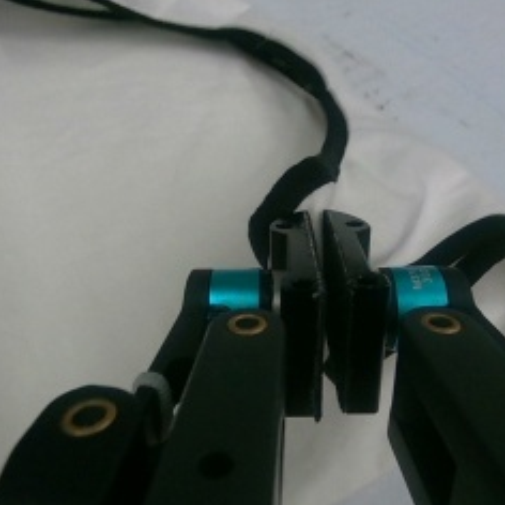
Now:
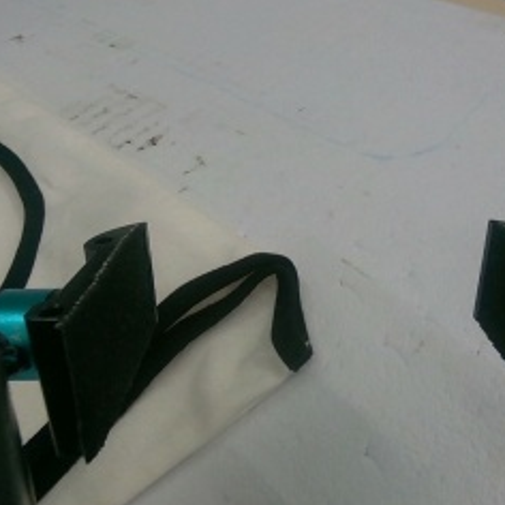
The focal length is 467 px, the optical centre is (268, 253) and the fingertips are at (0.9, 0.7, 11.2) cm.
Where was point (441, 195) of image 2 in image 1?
out of view
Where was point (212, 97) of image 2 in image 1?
[432, 76]
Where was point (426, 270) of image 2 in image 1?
out of view
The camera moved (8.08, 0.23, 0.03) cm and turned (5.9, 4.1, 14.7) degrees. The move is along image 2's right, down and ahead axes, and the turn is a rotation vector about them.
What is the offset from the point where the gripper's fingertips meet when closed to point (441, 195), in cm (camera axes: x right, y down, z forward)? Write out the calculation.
Same point in image 1: out of view, so can't triangulate
Estimated depth ≈ 21.2 cm
Right of the camera = (x - centre x) × depth / focal length = (441 - 268) × 21.2 / 467 = 7.9 cm
Down from the camera = (y - centre y) × depth / focal length = (195 - 253) × 21.2 / 467 = -2.6 cm
Offset = (right, down, depth) - fingertips = (7.9, -2.6, 21.2) - (0.9, 0.7, 11.2) = (7.0, -3.3, 10.0) cm
Would closing now pinch that exact spot? no
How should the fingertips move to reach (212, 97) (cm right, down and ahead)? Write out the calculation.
Same point in image 1: (432, 76)
Lens distortion: small
Corrected for the turn = (432, 76) rotated by (-5.9, -4.1, -14.7) degrees = (349, 102)
Parallax in x = 349 - 212 = 137 px
Pixels from centre = 349 - 268 = 81 px
Depth = (focal length × move right - pixels from centre × move ahead) / parallax = (467 × 8.08 - 81 × 0.03) / 137 = (3773.36 - 2.43) / 137 = 3770.93 / 137 = 27.5 cm
Right of the camera = (x - centre x) × depth / focal length = (212 - 268) × 27.5 / 467 = -3.3 cm
Down from the camera = (y - centre y) × depth / focal length = (97 - 253) × 27.5 / 467 = -9.2 cm
Offset = (right, down, depth) - fingertips = (-3.3, -9.2, 27.5) - (0.9, 0.7, 11.2) = (-4.2, -9.9, 16.3) cm
Would closing now pinch that exact spot? no
